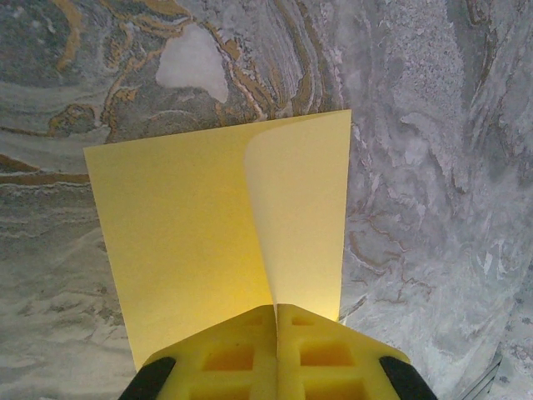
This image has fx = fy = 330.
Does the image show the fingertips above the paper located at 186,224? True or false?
False.
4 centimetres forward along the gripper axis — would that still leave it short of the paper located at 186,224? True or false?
False.
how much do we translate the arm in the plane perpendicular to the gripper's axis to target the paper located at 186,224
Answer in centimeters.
2.7 centimetres left / 2.3 centimetres up.
